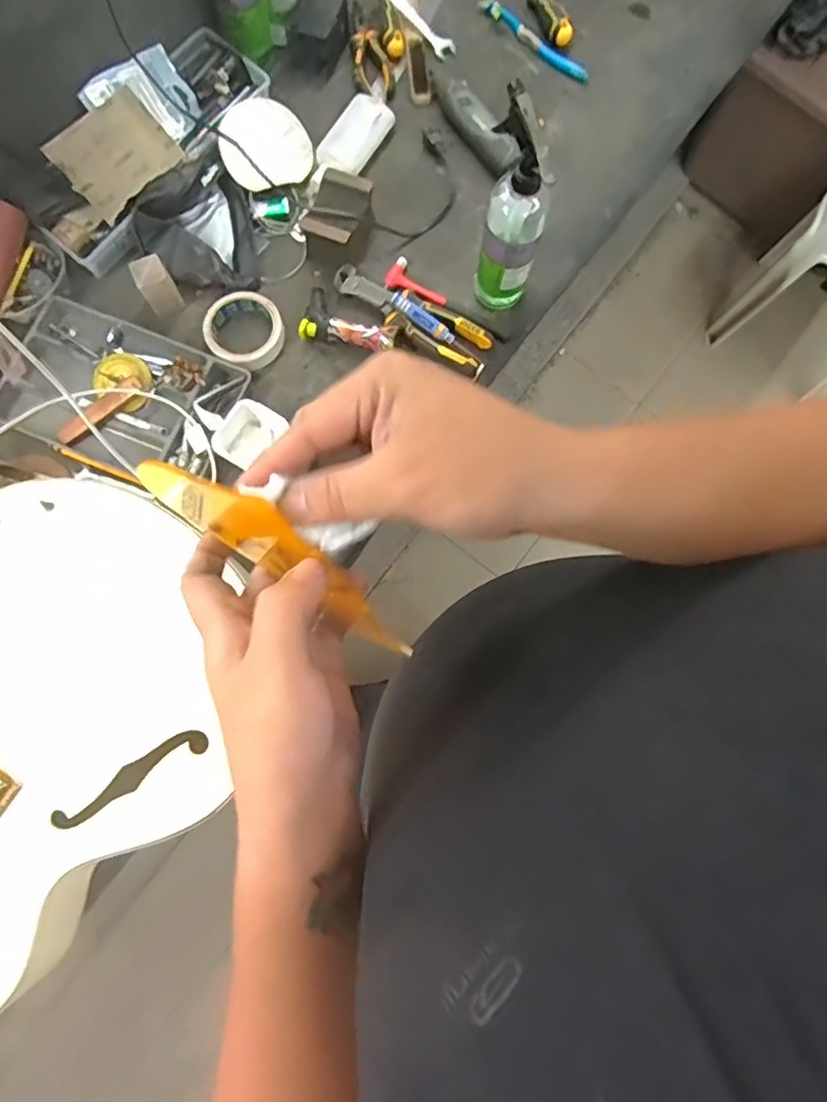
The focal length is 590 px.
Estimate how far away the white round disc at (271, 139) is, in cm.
76.7
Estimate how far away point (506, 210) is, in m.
0.63
